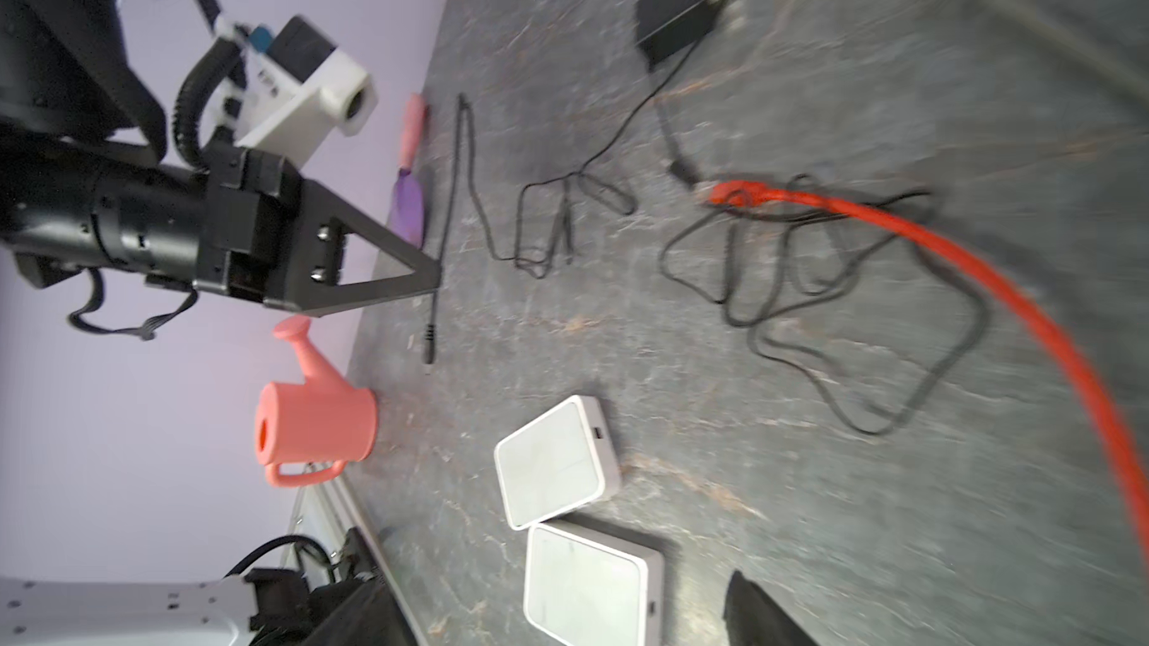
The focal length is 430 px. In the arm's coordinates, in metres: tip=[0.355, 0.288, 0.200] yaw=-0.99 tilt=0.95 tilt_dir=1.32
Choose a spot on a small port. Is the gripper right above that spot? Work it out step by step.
Small port: at (597, 433)
Where the gripper would land: (793, 510)
Offset right in the picture ≈ -0.121 m
Offset up in the picture ≈ 0.041 m
Picture right, in the arm's axes = (cos(yaw), sin(yaw)) = (cos(-0.99), sin(-0.99)) = (0.549, -0.836)
Picture up, in the arm's axes = (-sin(yaw), cos(yaw)) = (0.836, 0.549)
Move = offset right * picture right + offset up * picture up = -0.121 * (0.549, -0.836) + 0.041 * (0.836, 0.549) = (-0.032, 0.124) m
New position = tip + move = (0.355, 0.288) + (-0.032, 0.124) = (0.323, 0.412) m
Distance to move = sqrt((-0.032)^2 + 0.124^2) = 0.128 m
Lined up (within 0.02 m)? 0.128 >= 0.02, so no
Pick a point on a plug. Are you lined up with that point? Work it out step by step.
Plug: at (429, 338)
Where the gripper would land: (793, 510)
Offset right in the picture ≈ -0.375 m
Offset up in the picture ≈ 0.150 m
Picture right, in the arm's axes = (cos(yaw), sin(yaw)) = (cos(-0.99), sin(-0.99)) = (0.549, -0.836)
Picture up, in the arm's axes = (-sin(yaw), cos(yaw)) = (0.836, 0.549)
Move = offset right * picture right + offset up * picture up = -0.375 * (0.549, -0.836) + 0.150 * (0.836, 0.549) = (-0.080, 0.396) m
New position = tip + move = (0.355, 0.288) + (-0.080, 0.396) = (0.275, 0.684) m
Distance to move = sqrt((-0.080)^2 + 0.396^2) = 0.404 m
Lined up (within 0.02 m)? 0.404 >= 0.02, so no
